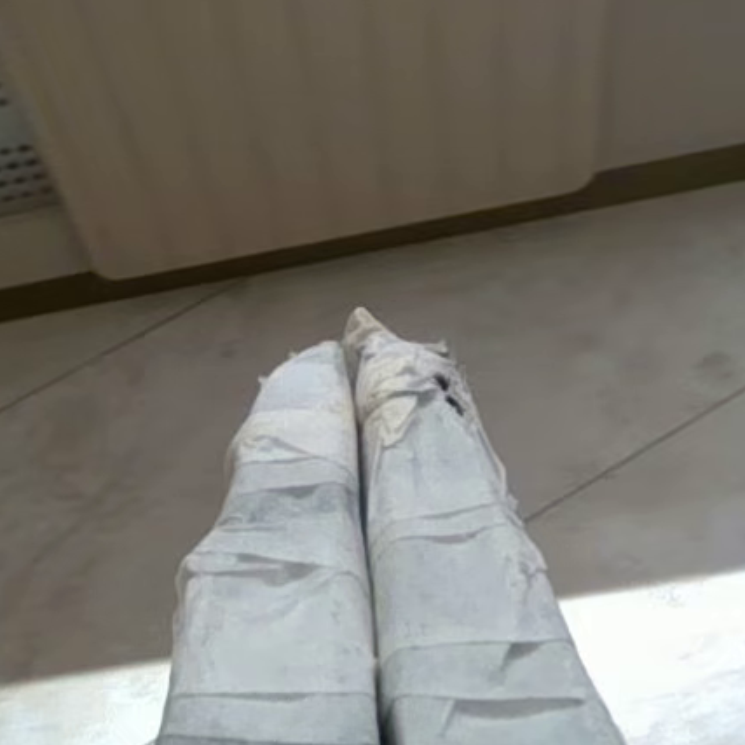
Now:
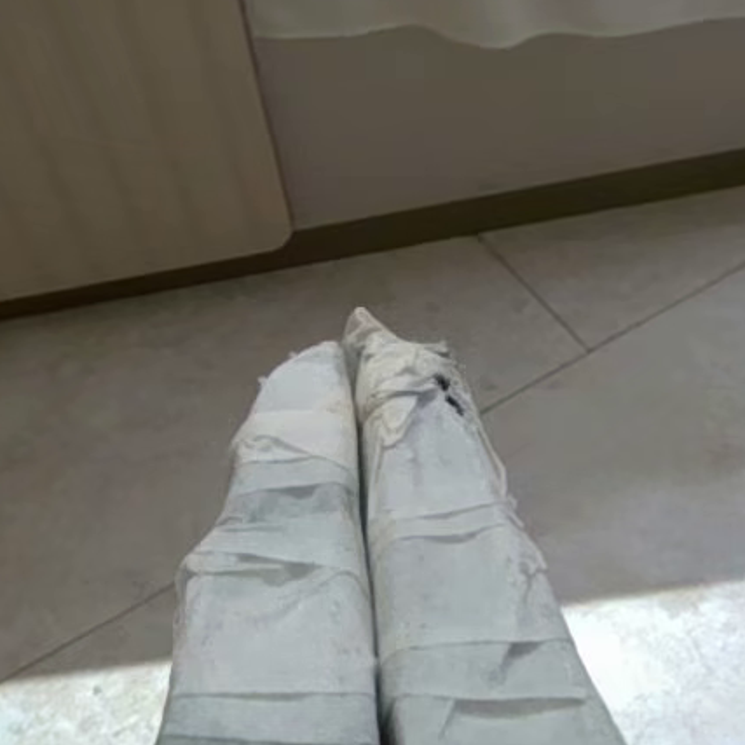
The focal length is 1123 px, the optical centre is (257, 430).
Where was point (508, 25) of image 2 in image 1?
out of view
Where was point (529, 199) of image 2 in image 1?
out of view
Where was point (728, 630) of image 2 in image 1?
out of view
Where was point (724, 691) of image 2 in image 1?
out of view
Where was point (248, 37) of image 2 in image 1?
out of view
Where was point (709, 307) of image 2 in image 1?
out of view
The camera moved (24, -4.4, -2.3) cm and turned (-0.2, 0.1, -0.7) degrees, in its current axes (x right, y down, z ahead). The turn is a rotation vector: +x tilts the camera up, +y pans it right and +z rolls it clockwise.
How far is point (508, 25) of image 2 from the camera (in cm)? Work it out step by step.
Match in image 1: out of view, so can't triangulate
Estimated depth ≈ 74.3 cm
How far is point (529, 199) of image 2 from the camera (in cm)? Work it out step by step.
Match in image 1: out of view, so can't triangulate
Estimated depth ≈ 91.4 cm
